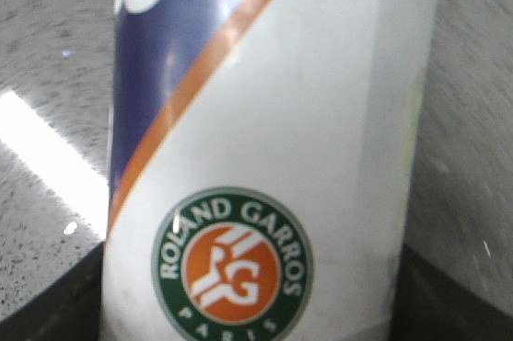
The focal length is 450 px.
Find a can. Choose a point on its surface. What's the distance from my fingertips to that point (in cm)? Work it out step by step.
Where the fingertips would meet: at (244, 268), depth ≈ 11.7 cm
Can: at (272, 52), depth ≈ 6.9 cm
Ahead = object depth - fingertip depth = 6.9 - 11.7 = -4.8 cm
Right of the fingertips ≈ 0.4 cm
Down from the fingertips ≈ -4.6 cm
Total distance = √(ahead² + right² + down²) = √((-4.8)² + 0.4² + (-4.6)²) = 6.7 cm
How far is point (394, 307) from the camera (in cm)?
9.7
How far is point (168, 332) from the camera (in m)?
0.077
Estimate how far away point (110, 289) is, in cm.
8.5
